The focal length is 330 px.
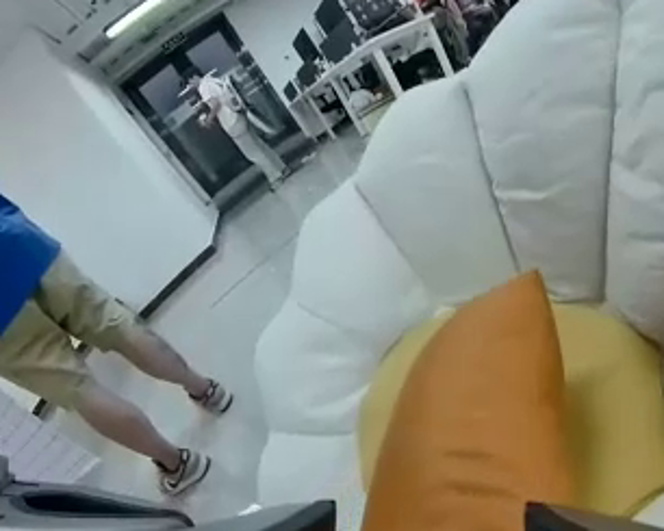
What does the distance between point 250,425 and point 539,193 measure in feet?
3.317

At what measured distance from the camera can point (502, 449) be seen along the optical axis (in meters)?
0.158

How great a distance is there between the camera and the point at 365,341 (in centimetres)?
46.6

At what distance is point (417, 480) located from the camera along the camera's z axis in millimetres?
171

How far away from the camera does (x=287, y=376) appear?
0.487 metres

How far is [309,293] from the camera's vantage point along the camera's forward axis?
0.521m

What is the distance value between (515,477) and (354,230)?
43.2 cm

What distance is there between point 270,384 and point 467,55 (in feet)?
11.602

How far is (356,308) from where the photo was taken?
48.2cm

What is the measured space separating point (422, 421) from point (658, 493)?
0.715 ft

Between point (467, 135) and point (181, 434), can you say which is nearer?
point (467, 135)

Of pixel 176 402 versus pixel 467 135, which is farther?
pixel 176 402

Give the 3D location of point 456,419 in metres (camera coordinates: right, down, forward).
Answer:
(0.079, 0.100, 0.187)

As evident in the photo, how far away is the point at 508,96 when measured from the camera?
1.104ft

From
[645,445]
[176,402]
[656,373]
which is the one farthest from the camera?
[176,402]

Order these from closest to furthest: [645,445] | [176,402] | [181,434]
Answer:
[645,445], [181,434], [176,402]

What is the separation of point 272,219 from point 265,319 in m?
1.508

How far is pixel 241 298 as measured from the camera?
1903mm

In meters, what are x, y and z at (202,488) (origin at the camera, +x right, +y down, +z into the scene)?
(-0.451, 0.664, 0.899)

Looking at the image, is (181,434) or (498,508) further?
(181,434)

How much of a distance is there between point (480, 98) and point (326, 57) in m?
3.156

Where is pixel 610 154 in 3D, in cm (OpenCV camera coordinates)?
(25.6, -12.6, 24.6)

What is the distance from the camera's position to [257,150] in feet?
14.648
